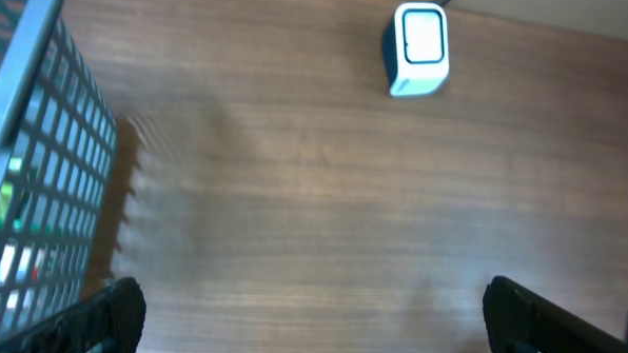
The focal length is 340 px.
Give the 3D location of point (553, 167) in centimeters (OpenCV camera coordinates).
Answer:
(43.1, -1.7, 60.6)

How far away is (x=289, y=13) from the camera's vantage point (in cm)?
56.9

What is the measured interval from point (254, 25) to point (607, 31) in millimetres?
730

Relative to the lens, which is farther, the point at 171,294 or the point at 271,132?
the point at 271,132

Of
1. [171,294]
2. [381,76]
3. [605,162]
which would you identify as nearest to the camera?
[171,294]

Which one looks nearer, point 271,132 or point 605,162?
point 271,132

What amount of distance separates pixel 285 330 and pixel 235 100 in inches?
13.13

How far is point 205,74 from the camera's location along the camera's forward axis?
515 millimetres

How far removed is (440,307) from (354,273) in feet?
0.465

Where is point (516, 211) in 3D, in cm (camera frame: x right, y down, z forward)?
(34.0, 5.8, 56.8)

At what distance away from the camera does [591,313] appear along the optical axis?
55.4cm

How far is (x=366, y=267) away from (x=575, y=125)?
501 mm

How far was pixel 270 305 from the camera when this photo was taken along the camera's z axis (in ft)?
1.500

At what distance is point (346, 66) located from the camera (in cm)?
56.7

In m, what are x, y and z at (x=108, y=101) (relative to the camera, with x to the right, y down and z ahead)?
(-0.289, -0.105, 0.477)

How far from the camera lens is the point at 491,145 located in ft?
1.931

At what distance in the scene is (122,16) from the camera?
51.0cm

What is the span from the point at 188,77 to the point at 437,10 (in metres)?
0.394

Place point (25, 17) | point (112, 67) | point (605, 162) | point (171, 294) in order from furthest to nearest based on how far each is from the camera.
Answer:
point (605, 162) → point (112, 67) → point (171, 294) → point (25, 17)

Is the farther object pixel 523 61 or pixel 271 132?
pixel 523 61

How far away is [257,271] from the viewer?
1.521 feet

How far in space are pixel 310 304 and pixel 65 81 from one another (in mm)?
372

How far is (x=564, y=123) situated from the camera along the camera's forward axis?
2.081ft
